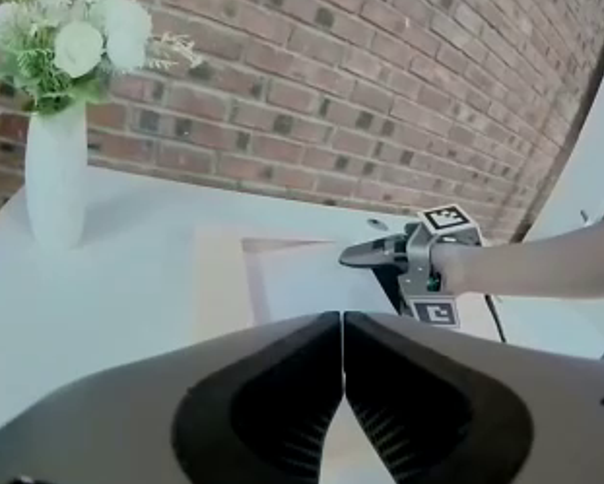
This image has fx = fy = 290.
Estimate how far from the lens the surface at (x=331, y=45) is. Use cm. 51
What distance separates the surface at (x=131, y=152) from the camera, in cm? 53
Quick one: depth of the surface at (x=424, y=286), in cm? 33
farther from camera: the surface at (x=556, y=137) or the surface at (x=148, y=327)? surface at (x=556, y=137)
From where the camera stands, is the surface at (x=208, y=57) or the surface at (x=202, y=125) closer? surface at (x=208, y=57)
